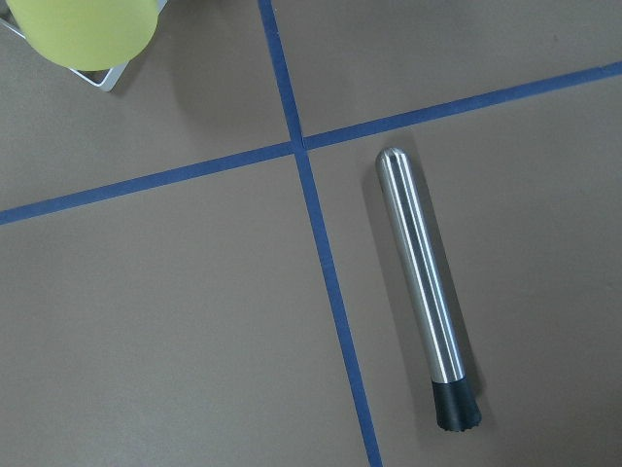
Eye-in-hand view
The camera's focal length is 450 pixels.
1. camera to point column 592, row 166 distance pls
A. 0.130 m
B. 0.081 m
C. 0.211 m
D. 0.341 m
D
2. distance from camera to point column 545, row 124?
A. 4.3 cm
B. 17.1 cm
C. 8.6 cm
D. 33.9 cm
D
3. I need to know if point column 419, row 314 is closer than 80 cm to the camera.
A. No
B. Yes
B
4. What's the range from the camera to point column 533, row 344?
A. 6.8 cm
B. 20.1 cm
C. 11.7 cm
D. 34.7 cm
D
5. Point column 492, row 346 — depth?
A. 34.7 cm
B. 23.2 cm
A
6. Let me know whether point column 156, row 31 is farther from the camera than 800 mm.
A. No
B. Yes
A
